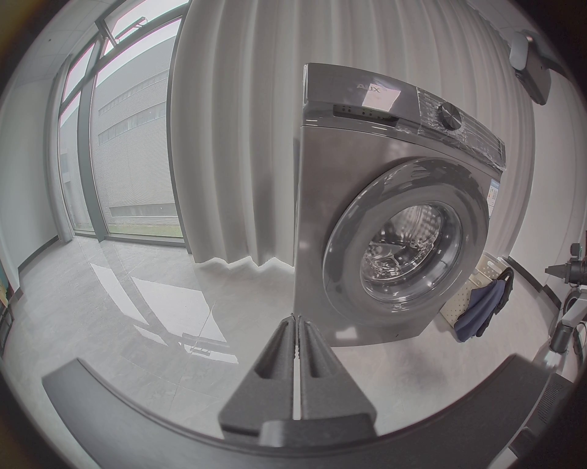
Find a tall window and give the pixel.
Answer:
(128, 141)

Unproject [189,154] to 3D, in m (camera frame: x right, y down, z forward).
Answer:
(-0.562, -0.431, 0.707)

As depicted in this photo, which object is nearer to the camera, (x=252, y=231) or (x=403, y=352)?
(x=403, y=352)

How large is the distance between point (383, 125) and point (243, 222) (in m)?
0.837

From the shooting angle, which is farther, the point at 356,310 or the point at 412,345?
the point at 412,345

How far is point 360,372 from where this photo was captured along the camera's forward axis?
0.454 metres

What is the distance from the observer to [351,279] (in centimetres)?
34.9

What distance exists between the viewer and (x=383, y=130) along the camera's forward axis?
0.227 metres

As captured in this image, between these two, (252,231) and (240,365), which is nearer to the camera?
(240,365)

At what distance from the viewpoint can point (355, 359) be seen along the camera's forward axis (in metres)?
0.503

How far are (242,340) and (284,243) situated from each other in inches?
21.61

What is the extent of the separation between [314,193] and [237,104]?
0.732 m

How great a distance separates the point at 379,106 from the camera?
202mm

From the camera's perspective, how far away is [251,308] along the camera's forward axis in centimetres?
72.6

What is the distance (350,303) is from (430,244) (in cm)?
32.3

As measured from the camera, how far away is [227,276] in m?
0.923

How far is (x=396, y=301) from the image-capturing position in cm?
41.6

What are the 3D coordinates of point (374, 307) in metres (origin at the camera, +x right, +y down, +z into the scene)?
(0.246, 0.221, 0.422)
